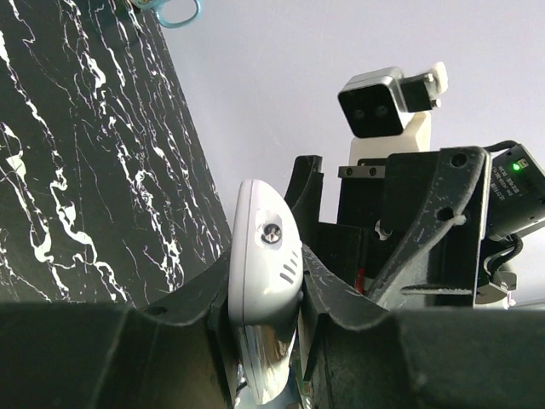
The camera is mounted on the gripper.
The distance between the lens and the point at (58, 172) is 31.9 cm.
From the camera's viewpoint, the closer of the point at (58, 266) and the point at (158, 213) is the point at (58, 266).
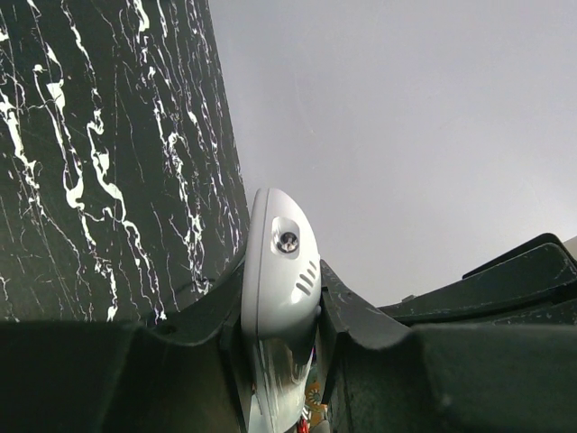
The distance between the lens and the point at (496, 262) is 17.6 cm.
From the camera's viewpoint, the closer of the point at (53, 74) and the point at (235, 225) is the point at (53, 74).
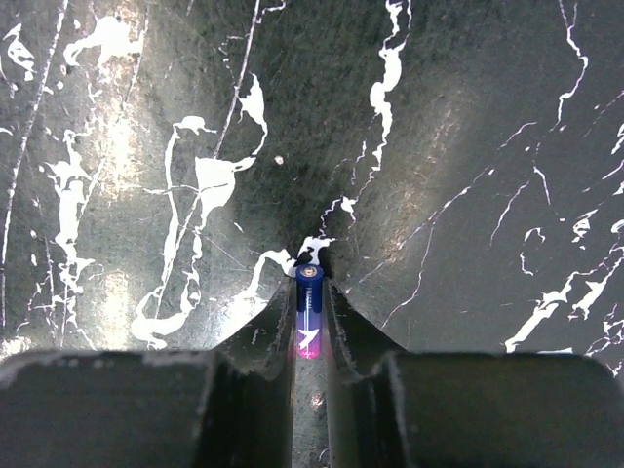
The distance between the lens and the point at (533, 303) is 16.1 cm.
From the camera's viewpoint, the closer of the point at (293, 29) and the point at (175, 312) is the point at (293, 29).
